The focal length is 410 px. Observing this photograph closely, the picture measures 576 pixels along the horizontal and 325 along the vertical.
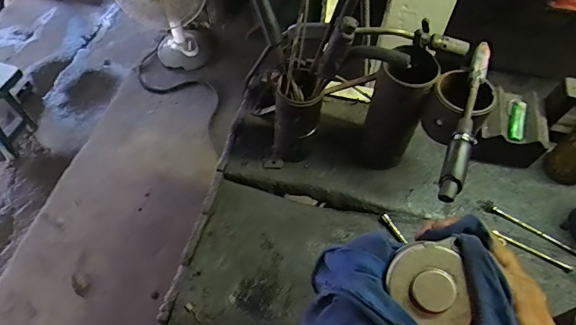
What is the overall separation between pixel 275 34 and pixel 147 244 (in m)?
1.339

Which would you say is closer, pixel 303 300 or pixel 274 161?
pixel 303 300

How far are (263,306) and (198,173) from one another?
1298 mm

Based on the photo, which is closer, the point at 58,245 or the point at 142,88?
the point at 58,245

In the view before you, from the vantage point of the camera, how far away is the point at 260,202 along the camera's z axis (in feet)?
2.558

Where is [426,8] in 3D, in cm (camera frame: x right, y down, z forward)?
(34.9, -38.6, 103.2)

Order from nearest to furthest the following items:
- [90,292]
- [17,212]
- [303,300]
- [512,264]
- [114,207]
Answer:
[512,264]
[303,300]
[90,292]
[114,207]
[17,212]

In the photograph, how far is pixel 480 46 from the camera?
0.643 meters

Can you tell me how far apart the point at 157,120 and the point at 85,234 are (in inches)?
25.88

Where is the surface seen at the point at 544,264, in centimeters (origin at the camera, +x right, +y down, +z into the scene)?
(44.5, 17.6, 71.3)

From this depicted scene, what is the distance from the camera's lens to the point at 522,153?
0.789 m

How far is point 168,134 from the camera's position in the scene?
201.7 centimetres

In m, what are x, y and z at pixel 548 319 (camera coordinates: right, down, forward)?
(0.232, 0.140, 0.367)

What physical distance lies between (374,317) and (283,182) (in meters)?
0.487

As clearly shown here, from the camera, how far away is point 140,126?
207.0 centimetres

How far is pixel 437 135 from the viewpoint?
0.660 m

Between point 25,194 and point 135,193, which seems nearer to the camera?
point 135,193

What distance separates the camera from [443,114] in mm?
624

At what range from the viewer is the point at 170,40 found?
2441 mm

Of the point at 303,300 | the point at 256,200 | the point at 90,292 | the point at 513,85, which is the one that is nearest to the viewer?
the point at 303,300

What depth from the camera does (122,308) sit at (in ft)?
4.869

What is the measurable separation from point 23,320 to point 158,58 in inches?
58.69
